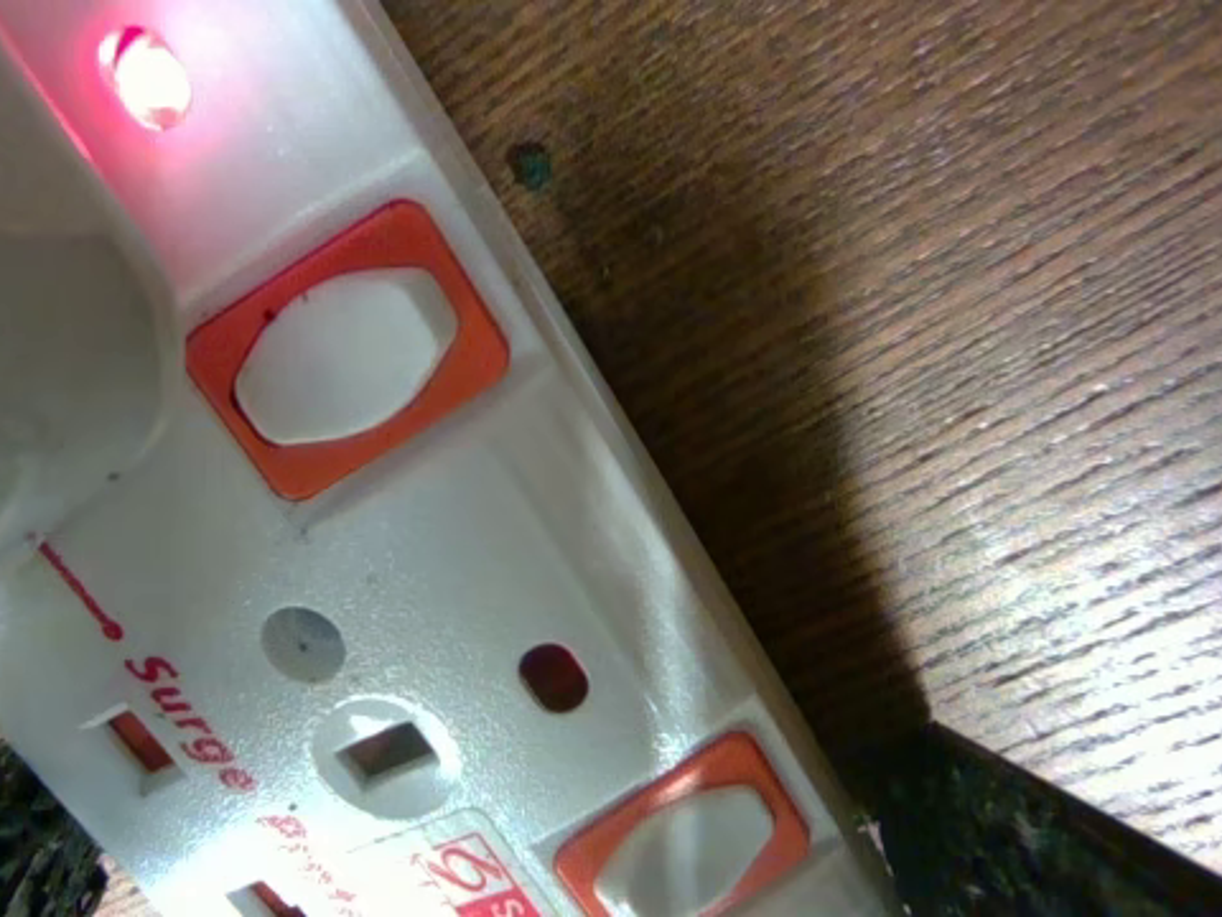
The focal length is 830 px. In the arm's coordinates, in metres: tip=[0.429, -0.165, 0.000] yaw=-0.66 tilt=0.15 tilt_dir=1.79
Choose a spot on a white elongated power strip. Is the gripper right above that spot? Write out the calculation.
White elongated power strip: pixel (367, 671)
Spot straight below the gripper: (502, 759)
Offset right in the picture: about -0.010 m
Offset up in the picture: about 0.024 m
Picture right, in the arm's axes = (cos(yaw), sin(yaw)) = (cos(-0.66), sin(-0.66)) = (0.790, -0.613)
Picture up, in the arm's axes = (-sin(yaw), cos(yaw)) = (0.613, 0.790)
Move = offset right * picture right + offset up * picture up = -0.010 * (0.790, -0.613) + 0.024 * (0.613, 0.790) = (0.007, 0.025) m
Target = tip + move = (0.429, -0.165) + (0.007, 0.025) = (0.436, -0.140) m
Length of the move = sqrt(0.007^2 + 0.025^2) = 0.026 m
Lined up (within 0.02 m)? 0.026 >= 0.02, so no
